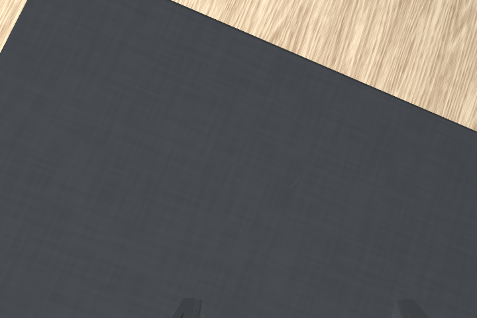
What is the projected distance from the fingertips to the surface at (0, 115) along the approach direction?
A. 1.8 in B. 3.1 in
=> B
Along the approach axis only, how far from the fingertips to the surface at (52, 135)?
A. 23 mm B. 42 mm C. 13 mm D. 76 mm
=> D
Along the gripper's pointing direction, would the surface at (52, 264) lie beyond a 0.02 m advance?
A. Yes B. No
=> A
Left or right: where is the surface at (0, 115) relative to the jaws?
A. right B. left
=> B
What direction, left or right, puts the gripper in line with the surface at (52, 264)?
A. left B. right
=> A
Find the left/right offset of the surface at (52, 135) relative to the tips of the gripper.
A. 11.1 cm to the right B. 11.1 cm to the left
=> B
